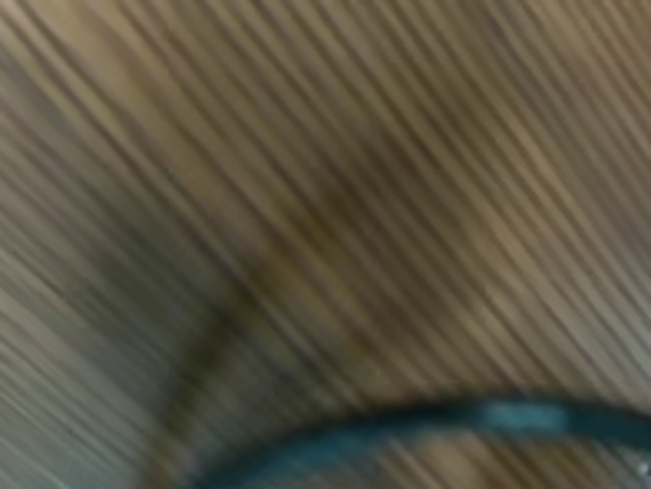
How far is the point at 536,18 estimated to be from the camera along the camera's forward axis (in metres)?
0.15

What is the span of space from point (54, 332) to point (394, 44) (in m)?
0.06

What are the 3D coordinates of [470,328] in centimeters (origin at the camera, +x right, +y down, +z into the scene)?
(2.1, 1.2, 16.9)

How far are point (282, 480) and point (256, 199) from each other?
0.05 meters

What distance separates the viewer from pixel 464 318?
168mm

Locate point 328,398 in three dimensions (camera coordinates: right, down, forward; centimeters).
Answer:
(0.0, 2.3, 16.7)

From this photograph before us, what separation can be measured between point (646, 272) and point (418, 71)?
0.169 ft

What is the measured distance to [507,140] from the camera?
0.16m

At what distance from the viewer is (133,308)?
0.497 ft

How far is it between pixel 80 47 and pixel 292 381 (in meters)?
0.06

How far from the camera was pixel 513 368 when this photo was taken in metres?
0.17

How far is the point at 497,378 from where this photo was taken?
0.570 feet

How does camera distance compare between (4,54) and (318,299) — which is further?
(318,299)

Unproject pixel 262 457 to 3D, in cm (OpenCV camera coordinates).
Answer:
(-1.0, 3.2, 16.8)

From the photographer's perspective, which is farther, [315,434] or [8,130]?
[315,434]

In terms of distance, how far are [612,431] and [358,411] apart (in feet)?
0.14

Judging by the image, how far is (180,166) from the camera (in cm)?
14.5

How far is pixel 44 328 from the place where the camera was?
149 mm

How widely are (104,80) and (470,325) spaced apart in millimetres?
68

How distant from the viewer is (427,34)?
147mm
